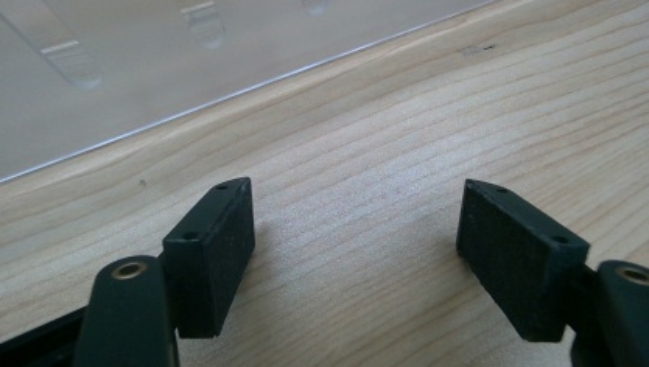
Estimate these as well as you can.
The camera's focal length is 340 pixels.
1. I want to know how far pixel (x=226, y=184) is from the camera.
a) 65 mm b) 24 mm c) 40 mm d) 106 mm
d)
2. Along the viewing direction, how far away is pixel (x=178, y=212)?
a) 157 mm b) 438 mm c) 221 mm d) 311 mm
a)
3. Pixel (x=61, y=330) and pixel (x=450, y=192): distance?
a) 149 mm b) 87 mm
a)
